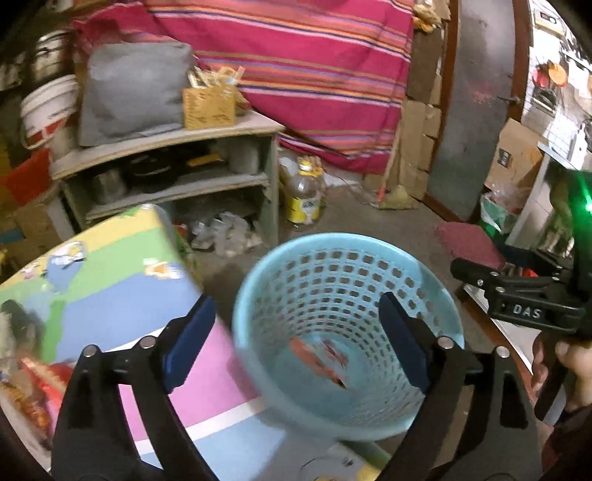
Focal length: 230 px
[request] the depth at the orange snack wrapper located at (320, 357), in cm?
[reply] 37.4
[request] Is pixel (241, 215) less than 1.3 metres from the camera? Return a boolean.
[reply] true
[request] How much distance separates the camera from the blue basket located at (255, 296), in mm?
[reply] 229
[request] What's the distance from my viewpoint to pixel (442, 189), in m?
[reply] 1.328
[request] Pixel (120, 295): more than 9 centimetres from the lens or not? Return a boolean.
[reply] true
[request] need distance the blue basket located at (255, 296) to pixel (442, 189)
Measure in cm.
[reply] 157.4
